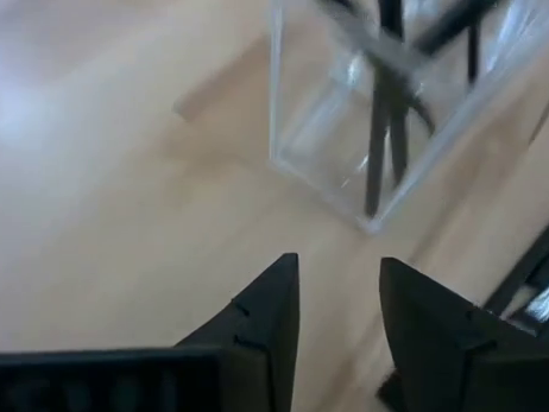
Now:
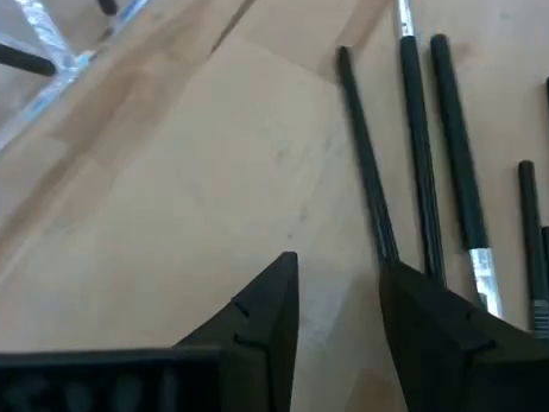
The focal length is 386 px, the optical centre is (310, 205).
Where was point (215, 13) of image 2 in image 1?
[524, 127]
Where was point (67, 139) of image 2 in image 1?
[445, 202]
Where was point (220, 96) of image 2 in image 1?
[536, 187]
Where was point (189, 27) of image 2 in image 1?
[509, 135]
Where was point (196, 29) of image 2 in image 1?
[513, 136]
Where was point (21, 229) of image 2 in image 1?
[426, 259]
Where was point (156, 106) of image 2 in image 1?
[496, 187]
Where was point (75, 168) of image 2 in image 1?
[453, 222]
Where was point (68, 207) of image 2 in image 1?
[452, 248]
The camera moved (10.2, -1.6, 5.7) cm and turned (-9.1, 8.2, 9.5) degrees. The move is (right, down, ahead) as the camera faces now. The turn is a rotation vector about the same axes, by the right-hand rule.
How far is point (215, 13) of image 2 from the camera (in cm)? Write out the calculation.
In image 1: (524, 127)
Lens distortion: small
Without the rotation = (524, 127) rotated by (9.1, -8.2, -9.5) degrees = (445, 38)
Parallax in x = 445 - 215 = 230 px
Pixels from centre = 445 - 310 = 135 px
Depth = (focal length × move right - pixels from centre × move ahead) / parallax = (386 × 10.2 - 135 × 5.7) / 230 = (3937.2 - 769.5) / 230 = 3167.7 / 230 = 13.8 cm
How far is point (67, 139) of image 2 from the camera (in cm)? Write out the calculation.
In image 1: (445, 202)
Lens distortion: small
Without the rotation = (445, 202) rotated by (9.1, -8.2, -9.5) degrees = (380, 124)
Parallax in x = 380 - 67 = 313 px
Pixels from centre = 380 - 310 = 70 px
Depth = (focal length × move right - pixels from centre × move ahead) / parallax = (386 × 10.2 - 70 × 5.7) / 313 = (3937.2 - 399) / 313 = 3538.2 / 313 = 11.3 cm
